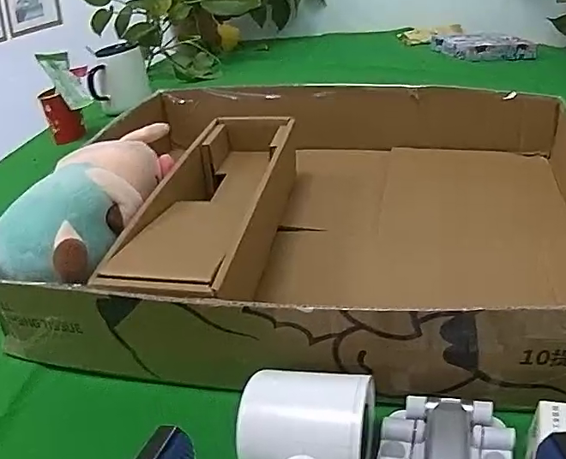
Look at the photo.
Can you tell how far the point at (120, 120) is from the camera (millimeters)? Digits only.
513
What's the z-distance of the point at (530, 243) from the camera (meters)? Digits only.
0.376
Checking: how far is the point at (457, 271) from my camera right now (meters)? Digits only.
0.358
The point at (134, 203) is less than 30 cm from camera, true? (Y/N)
N
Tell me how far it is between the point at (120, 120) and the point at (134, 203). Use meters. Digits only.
0.192
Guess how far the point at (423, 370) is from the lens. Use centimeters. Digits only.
25.1
